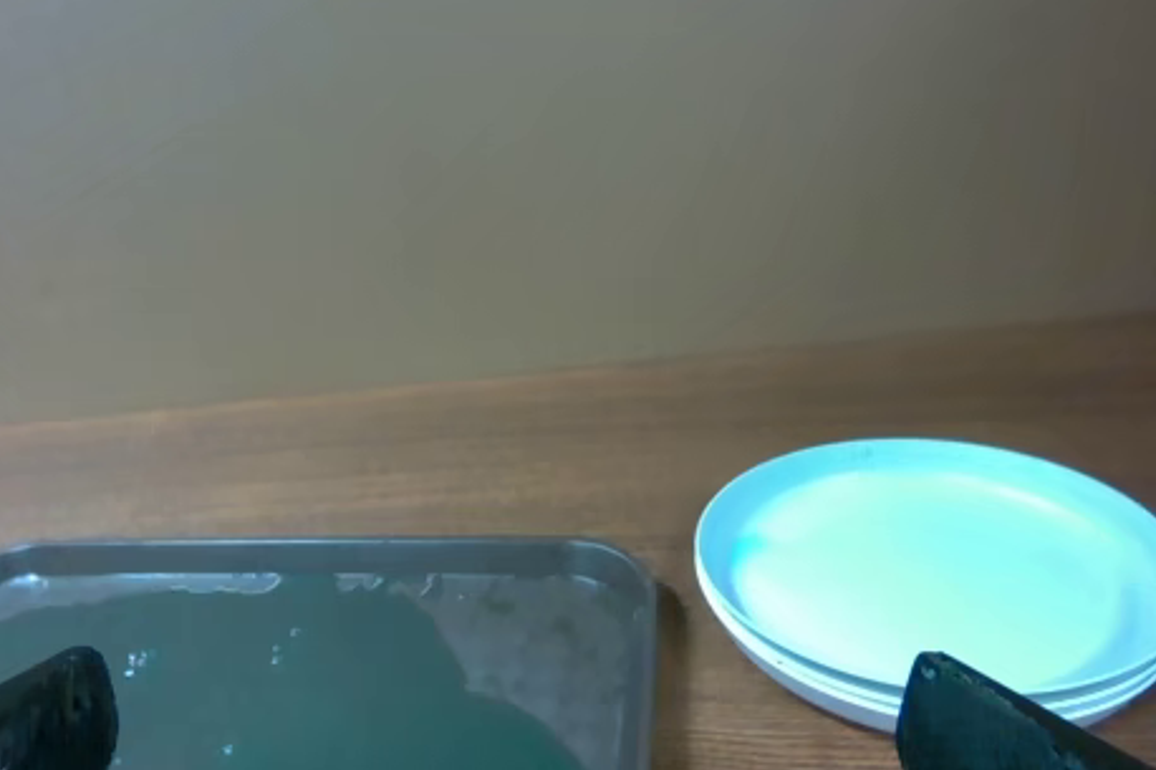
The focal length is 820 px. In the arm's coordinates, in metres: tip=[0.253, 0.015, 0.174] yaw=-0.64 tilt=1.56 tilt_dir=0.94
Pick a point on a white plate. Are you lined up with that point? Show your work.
White plate: pixel (894, 546)
Spot straight below the gripper: below the image
Gap right in the image ≈ 0.152 m
Gap up in the image ≈ 0.241 m
Image right, in the arm's axes = (cos(yaw), sin(yaw)) = (cos(-0.64), sin(-0.64)) = (0.802, -0.597)
Image up, in the arm's axes = (-sin(yaw), cos(yaw)) = (0.597, 0.802)
Move = gap right × image right + gap up × image up = 0.152 × (0.802, -0.597) + 0.241 × (0.597, 0.802) = (0.266, 0.103) m
Goal = tip + move = (0.253, 0.015) + (0.266, 0.103) = (0.519, 0.118) m
Distance to move = √(0.266² + 0.103²) = 0.285 m
Lined up (within 0.02 m)? 0.285 ≥ 0.02, so no
